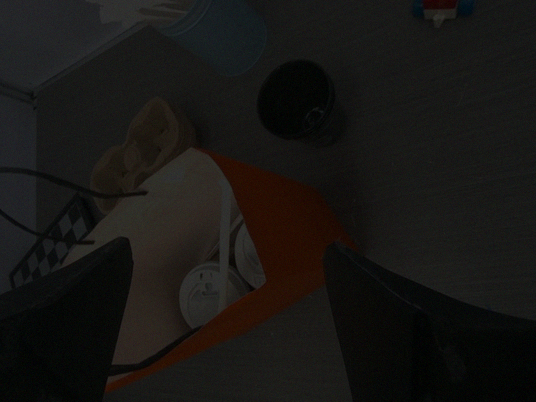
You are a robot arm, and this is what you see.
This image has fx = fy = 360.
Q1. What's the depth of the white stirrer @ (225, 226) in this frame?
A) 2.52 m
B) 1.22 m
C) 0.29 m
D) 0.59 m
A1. C

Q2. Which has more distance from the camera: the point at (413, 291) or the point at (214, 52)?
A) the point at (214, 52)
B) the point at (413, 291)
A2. A

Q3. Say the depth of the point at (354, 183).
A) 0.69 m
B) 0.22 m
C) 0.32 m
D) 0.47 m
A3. D

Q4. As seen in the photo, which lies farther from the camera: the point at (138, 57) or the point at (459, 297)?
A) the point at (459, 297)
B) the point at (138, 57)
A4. B

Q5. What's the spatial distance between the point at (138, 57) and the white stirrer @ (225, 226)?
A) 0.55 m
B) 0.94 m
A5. A

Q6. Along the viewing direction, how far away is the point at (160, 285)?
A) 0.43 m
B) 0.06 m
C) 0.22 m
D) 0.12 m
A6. A

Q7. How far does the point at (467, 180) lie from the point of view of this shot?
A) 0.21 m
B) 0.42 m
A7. B

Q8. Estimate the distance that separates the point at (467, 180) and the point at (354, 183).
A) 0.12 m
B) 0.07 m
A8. A

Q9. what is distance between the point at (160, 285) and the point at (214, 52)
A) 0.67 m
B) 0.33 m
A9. B

